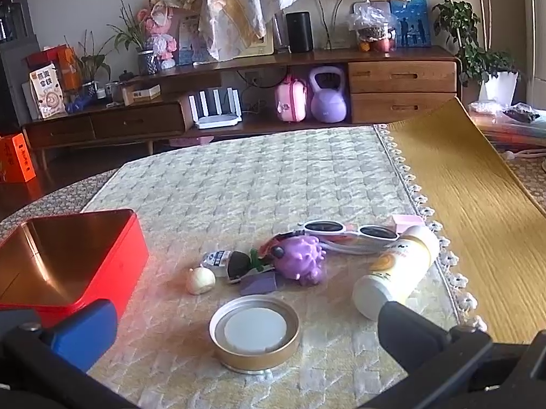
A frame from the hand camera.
Please check if the purple spiky toy's width goes beyond 30 millimetres. (yes/no) Yes
